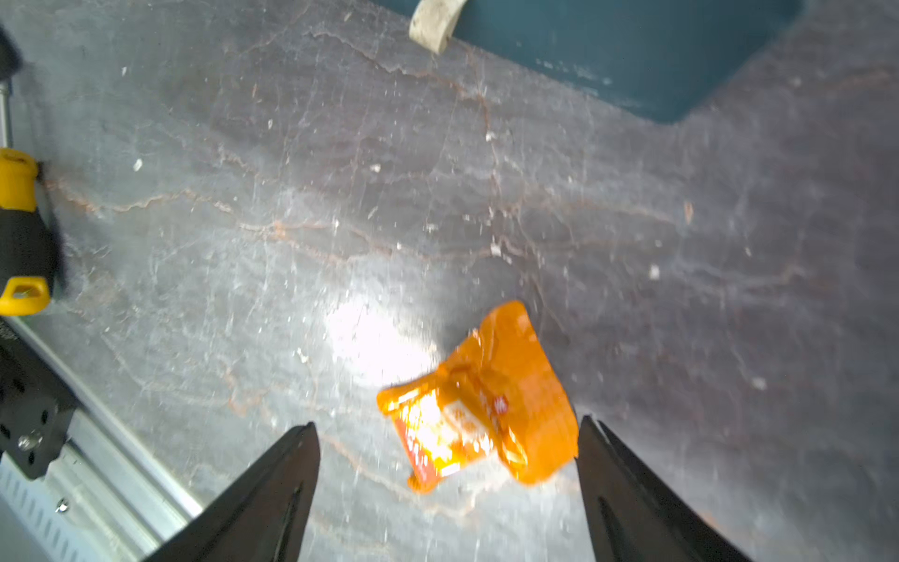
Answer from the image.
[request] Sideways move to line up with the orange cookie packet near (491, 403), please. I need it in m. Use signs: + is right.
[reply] 0.020
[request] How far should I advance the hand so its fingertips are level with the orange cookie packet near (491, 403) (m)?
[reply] 0.033
